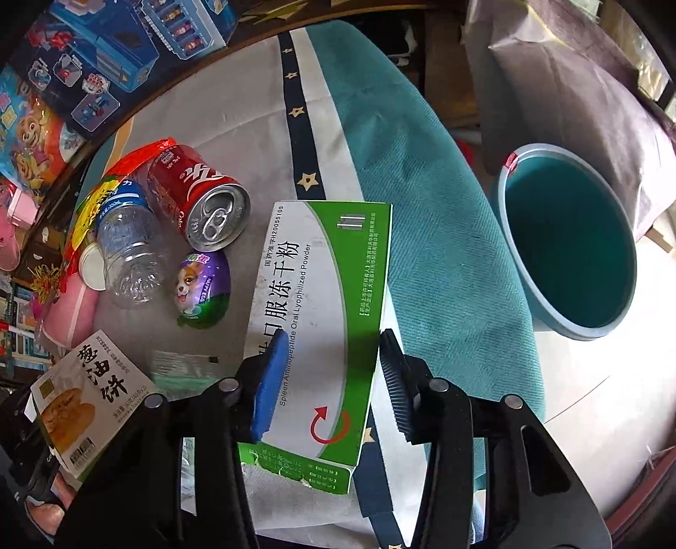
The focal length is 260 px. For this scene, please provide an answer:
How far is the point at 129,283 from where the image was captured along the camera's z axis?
15.5 cm

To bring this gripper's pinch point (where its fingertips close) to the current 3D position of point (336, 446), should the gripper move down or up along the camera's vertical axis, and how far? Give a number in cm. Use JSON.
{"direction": "down", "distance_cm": 4.5}

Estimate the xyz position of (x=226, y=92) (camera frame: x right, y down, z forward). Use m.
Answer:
(-0.144, -0.238, 0.262)

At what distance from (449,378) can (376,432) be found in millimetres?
55

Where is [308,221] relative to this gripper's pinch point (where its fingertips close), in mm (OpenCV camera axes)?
(-16, -64, 10)

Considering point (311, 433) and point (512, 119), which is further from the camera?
point (512, 119)

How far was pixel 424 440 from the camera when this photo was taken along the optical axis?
66 millimetres

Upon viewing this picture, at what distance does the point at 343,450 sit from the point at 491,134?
1.807 feet

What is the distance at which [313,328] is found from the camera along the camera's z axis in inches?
4.79

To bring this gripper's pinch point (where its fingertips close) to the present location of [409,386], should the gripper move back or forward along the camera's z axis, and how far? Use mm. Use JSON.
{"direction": "back", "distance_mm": 51}

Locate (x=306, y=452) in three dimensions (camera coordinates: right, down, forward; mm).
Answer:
(-14, 87, 103)

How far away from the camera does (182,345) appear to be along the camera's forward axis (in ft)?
0.579

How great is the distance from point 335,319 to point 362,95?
0.214 meters

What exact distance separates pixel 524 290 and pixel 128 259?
0.324 metres

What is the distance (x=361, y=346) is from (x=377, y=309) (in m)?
0.019

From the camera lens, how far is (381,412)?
5.48 inches

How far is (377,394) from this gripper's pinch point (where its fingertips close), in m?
0.047

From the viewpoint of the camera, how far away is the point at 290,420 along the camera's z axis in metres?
0.110

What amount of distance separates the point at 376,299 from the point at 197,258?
131 millimetres

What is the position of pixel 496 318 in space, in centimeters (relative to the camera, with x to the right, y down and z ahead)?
(10.3, 2.9, 14.0)

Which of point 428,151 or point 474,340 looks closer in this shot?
point 474,340

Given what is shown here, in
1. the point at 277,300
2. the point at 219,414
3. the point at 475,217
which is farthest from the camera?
the point at 475,217

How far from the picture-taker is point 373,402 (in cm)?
14.1

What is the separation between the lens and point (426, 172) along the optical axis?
0.173m

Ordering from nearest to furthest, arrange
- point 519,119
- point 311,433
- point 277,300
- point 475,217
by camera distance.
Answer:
point 311,433
point 277,300
point 475,217
point 519,119

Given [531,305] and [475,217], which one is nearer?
[475,217]

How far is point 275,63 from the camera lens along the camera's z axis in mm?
260
